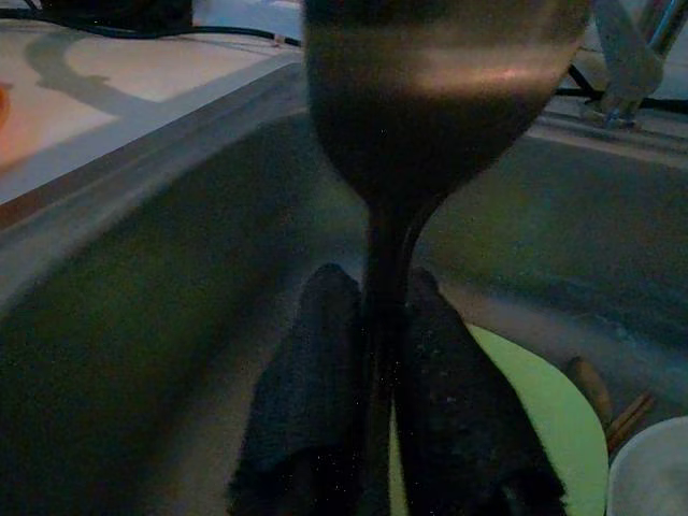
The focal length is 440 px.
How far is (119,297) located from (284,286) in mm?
162

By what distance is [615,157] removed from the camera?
0.990ft

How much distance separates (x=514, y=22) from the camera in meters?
0.072

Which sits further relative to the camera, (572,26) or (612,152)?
(612,152)

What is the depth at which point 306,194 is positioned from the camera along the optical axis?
316 mm

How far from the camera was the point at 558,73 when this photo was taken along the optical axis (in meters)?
0.078

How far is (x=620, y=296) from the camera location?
0.355m

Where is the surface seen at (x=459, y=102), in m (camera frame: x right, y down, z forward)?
(0.021, -0.027, 0.076)

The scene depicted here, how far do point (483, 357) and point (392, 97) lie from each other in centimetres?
4.7

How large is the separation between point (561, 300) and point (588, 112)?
0.158 meters

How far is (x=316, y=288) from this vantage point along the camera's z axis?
8.6 centimetres

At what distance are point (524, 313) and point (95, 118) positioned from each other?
36.0 centimetres

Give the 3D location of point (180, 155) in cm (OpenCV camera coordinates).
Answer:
(-8.7, -5.2, 22.6)

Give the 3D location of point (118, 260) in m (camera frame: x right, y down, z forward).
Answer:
(-0.096, 0.003, 0.181)

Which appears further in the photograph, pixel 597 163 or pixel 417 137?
pixel 597 163

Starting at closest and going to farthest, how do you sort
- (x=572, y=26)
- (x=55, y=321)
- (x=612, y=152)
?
(x=572, y=26), (x=55, y=321), (x=612, y=152)

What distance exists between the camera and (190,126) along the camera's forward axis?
0.832 ft

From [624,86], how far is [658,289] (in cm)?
16.4

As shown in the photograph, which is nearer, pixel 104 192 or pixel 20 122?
pixel 104 192

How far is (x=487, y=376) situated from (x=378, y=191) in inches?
1.49

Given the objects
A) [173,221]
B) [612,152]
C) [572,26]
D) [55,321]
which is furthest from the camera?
[612,152]

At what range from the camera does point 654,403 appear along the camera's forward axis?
1.083 ft

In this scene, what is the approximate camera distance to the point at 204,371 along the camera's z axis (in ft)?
0.849
